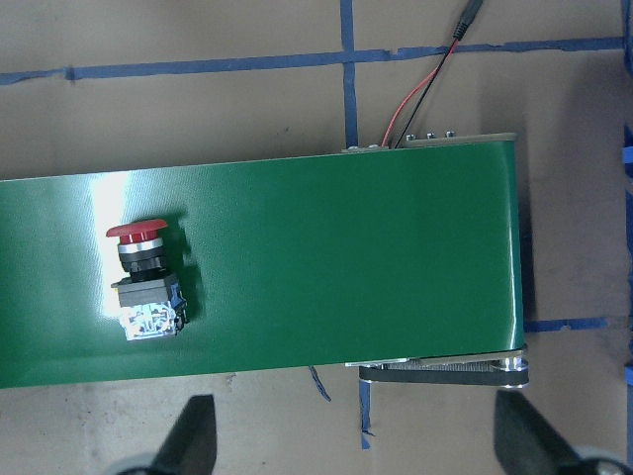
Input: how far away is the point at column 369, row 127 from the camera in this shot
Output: Its depth is about 39.0 cm.
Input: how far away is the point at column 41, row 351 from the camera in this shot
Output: Its depth is about 33.3 cm.
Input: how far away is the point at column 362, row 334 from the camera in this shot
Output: Its depth is about 33.0 cm.
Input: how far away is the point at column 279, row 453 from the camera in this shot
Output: Its depth is about 41.0 cm.
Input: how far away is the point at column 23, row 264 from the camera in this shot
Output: Its depth is about 33.0 cm.
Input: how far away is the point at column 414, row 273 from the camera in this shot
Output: Its depth is about 32.9 cm.
